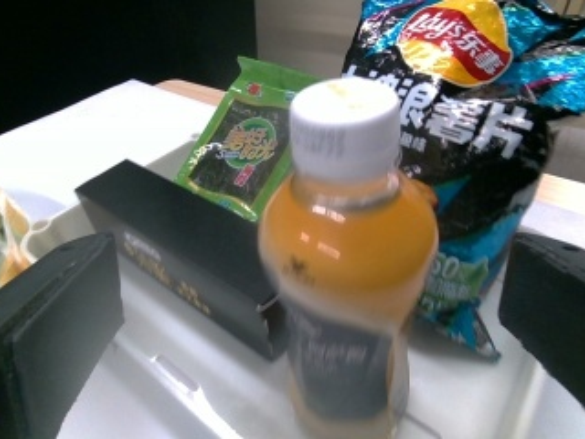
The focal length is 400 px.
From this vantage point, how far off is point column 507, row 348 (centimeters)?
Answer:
About 23.2 centimeters
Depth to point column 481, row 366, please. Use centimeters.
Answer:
About 22.4 centimeters
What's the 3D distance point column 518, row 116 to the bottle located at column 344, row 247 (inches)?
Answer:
About 4.8 inches
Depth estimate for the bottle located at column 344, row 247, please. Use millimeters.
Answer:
About 119 millimeters
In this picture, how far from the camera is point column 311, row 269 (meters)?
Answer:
About 0.121 meters
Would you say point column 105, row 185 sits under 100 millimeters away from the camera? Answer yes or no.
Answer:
No
